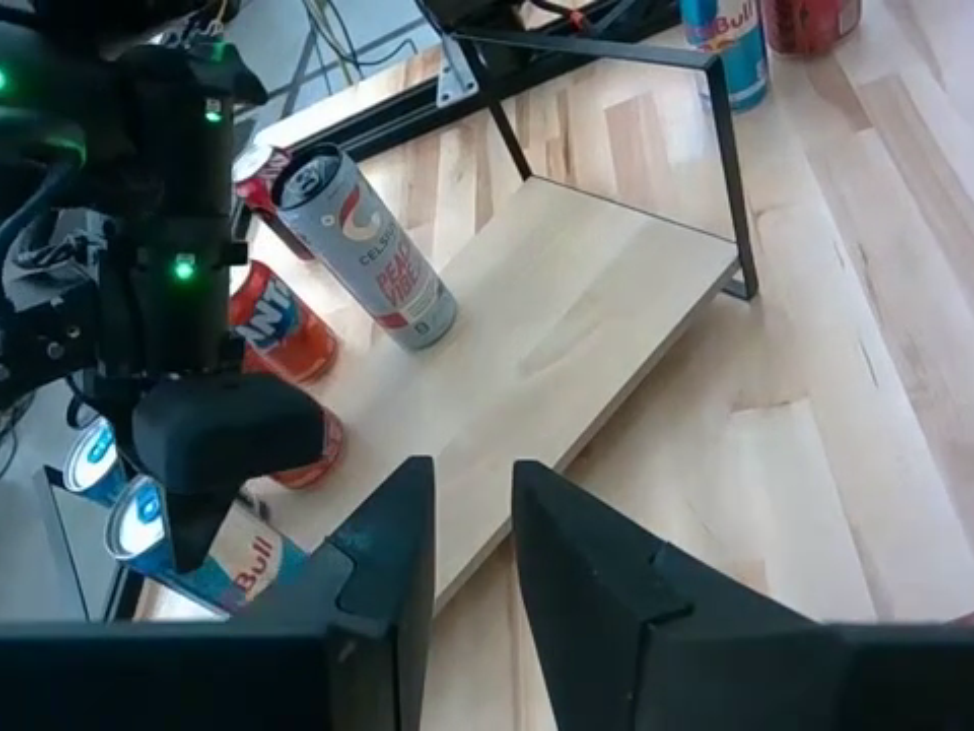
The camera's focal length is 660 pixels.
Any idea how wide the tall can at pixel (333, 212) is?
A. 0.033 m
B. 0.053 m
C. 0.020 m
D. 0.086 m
B. 0.053 m
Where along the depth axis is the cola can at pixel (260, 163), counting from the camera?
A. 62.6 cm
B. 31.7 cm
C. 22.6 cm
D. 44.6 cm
A. 62.6 cm
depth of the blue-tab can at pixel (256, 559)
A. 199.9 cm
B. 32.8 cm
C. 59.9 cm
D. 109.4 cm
B. 32.8 cm
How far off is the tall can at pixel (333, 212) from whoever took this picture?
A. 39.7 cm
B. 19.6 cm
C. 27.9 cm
A. 39.7 cm
